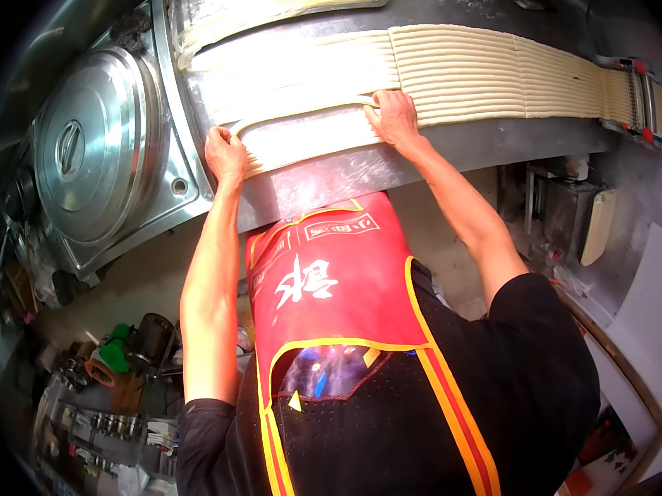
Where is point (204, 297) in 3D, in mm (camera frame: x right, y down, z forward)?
(-175, 66, 314)

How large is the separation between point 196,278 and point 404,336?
0.287m

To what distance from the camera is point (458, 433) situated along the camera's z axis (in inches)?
4.99

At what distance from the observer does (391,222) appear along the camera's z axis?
0.458 m

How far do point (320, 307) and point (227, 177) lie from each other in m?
0.317

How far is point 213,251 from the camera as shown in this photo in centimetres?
35.4

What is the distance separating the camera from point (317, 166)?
0.554 metres

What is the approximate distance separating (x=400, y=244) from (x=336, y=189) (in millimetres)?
250

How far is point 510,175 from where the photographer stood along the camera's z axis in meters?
1.441

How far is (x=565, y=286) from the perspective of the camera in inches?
46.94

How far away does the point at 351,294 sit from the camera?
25.5 centimetres

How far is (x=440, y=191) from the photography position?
416 millimetres

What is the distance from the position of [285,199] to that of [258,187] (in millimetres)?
72

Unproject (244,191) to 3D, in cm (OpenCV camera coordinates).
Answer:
(-20.5, -13.4, 56.3)

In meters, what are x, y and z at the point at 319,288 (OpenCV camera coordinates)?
(-0.012, 0.042, 0.262)

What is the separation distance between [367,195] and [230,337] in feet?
1.407

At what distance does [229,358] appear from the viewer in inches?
11.21

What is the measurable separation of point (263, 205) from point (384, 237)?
12.67 inches
